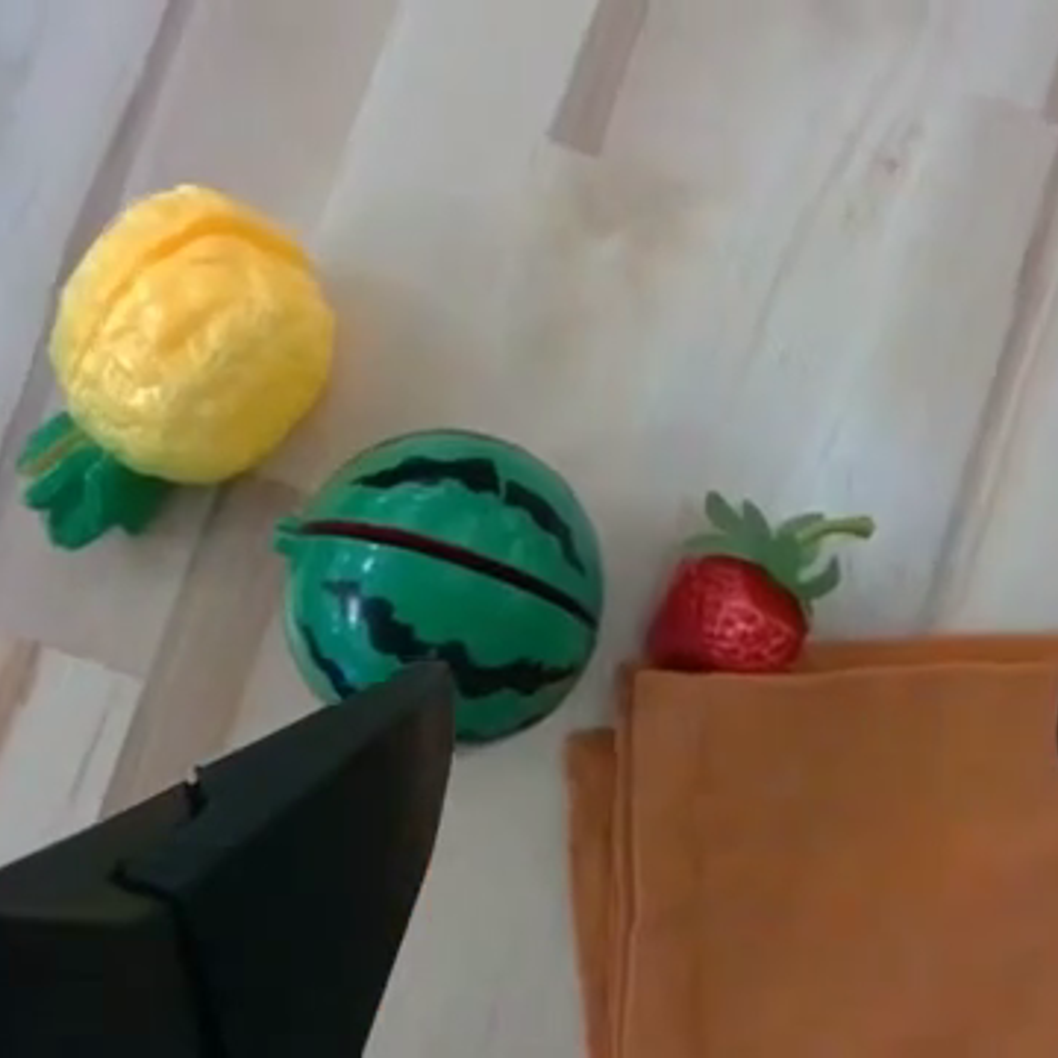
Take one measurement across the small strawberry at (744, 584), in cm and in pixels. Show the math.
Physical span ≈ 2.8 cm
Opposite edges: (686, 558), (809, 613)
Span in the image = √((809 − 686)² + (613 − 558)²) = 135 px
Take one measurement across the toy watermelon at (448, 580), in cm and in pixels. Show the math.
Physical span ≈ 6.2 cm
Opposite edges: (281, 533), (598, 623)
Span in the image = √((598 − 281)² + (623 − 533)²) = 330 px
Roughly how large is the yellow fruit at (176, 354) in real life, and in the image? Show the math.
Physical span ≈ 5.4 cm
Opposite edges: (101, 444), (280, 233)
Span in the image = √((280 − 101)² + (444 − 233)²) = 277 px
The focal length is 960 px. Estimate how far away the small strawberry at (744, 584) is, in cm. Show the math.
Distance = focal length × physical span / span in the image = 960 × 2.8 / 135 = 19.9 cm
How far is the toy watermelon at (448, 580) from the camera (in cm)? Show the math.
Distance = focal length × physical span / span in the image = 960 × 6.2 / 330 = 18.0 cm
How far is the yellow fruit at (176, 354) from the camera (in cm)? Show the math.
Distance = focal length × physical span / span in the image = 960 × 5.4 / 277 = 18.7 cm
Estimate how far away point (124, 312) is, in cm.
17.5
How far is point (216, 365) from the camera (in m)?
0.179
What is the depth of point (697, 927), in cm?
20.5
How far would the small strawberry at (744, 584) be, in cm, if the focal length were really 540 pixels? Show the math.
Distance = focal length × physical span / span in the image = 540 × 2.8 / 135 = 11.2 cm
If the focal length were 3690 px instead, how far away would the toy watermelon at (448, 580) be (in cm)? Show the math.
Distance = focal length × physical span / span in the image = 3690 × 6.2 / 330 = 69.3 cm
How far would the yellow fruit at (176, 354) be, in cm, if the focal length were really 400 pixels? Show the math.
Distance = focal length × physical span / span in the image = 400 × 5.4 / 277 = 7.8 cm
